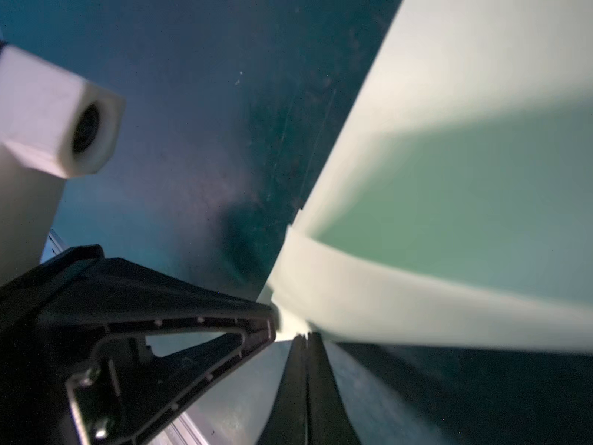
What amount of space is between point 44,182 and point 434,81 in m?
0.132

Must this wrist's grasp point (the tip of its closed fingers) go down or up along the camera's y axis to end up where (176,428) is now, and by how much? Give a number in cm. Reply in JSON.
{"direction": "down", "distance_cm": 14.9}

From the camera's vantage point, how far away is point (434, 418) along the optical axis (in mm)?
84

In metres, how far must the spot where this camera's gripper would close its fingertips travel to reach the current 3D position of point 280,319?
0.025

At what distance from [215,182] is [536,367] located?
0.131 meters

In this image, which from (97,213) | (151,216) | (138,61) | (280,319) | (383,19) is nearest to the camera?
(383,19)

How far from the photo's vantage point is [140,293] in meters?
0.091

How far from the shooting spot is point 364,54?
68 mm

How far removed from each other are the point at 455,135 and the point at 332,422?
0.235ft

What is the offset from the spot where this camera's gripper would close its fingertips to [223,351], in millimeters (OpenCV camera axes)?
(-32, 6, 12)

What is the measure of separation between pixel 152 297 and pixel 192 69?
3.84 inches

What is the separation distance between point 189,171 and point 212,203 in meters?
0.024

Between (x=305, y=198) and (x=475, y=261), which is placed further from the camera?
(x=305, y=198)

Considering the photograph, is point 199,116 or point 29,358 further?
point 199,116

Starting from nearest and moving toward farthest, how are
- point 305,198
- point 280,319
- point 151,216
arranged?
point 305,198, point 280,319, point 151,216

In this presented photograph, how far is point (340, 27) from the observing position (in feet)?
0.231

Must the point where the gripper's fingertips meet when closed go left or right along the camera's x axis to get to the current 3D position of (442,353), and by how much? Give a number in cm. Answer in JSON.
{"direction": "right", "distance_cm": 4.3}

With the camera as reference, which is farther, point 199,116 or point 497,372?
point 199,116

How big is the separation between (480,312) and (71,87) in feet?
0.429

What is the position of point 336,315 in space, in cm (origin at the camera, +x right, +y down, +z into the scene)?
(1.6, 3.3, 9.9)

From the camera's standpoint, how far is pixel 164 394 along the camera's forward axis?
0.102 meters

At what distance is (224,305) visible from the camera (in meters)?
0.103

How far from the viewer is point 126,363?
0.104 m

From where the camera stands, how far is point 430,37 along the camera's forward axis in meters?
0.058

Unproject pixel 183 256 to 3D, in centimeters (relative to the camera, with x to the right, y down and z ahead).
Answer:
(-7.5, 2.0, 16.9)

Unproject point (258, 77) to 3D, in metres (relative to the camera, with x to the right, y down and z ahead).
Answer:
(-0.014, -0.053, 0.094)

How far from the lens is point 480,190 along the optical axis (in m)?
0.060
